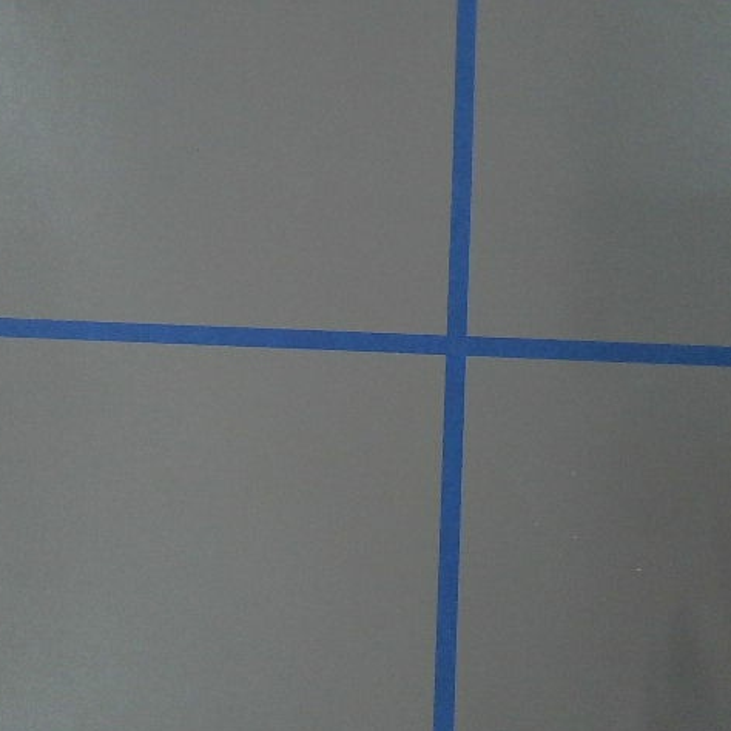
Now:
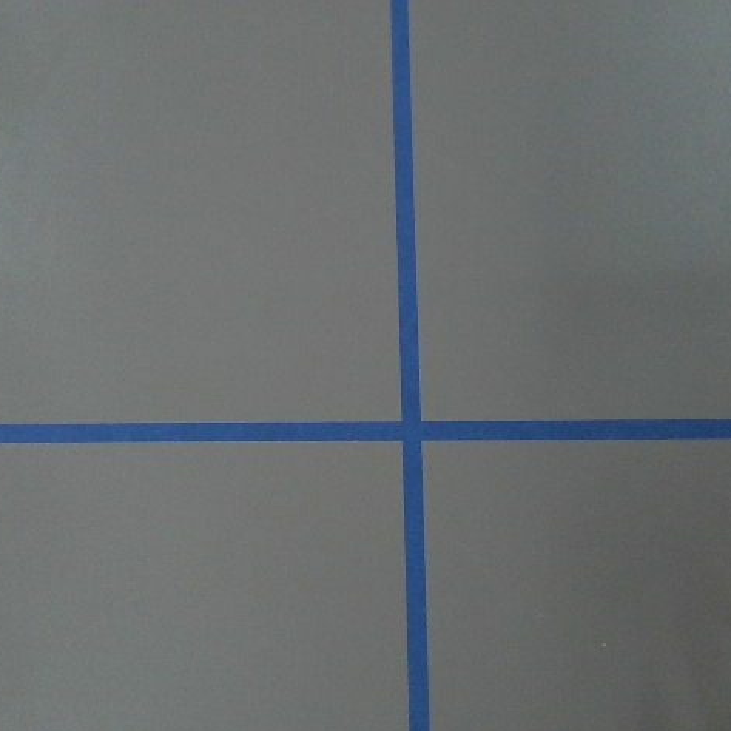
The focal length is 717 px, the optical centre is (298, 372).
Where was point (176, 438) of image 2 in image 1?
[214, 342]
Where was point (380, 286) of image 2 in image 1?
[431, 194]
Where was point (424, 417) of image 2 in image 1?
[470, 331]
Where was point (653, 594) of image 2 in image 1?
[692, 521]
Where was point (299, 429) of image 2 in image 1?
[341, 339]
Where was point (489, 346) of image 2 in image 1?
[542, 262]
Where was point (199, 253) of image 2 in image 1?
[245, 152]
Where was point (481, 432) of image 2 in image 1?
[528, 350]
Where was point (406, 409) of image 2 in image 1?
[452, 323]
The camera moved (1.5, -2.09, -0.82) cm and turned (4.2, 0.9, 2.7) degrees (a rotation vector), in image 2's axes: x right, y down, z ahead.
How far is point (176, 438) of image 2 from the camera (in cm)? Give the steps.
Match in image 1: (214, 342)
Lens distortion: small
Without the rotation = (214, 342) rotated by (-4.2, -0.9, -2.7) degrees = (202, 399)
Shift in y = 399 - 438 = -39 px
Pixels from centre = 399 - 372 = 27 px
Depth = (focal length · move down - pixels from centre · move ahead) / shift = (717 · (-2.09) - 27 · (-0.82)) / (-39) = (-1498.53 - (-22.14)) / (-39) = -1476.39 / (-39) = 37.9 cm
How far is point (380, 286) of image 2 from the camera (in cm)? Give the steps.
Match in image 1: (431, 194)
Lens distortion: small
Without the rotation = (431, 194) rotated by (-4.2, -0.9, -2.7) degrees = (410, 244)
Shift in y = 244 - 286 = -42 px
Pixels from centre = 244 - 372 = -128 px
Depth = (focal length · move down - pixels from centre · move ahead) / shift = (717 · (-2.09) - (-128) · (-0.82)) / (-42) = (-1498.53 - 104.96) / (-42) = -1603.49 / (-42) = 38.2 cm
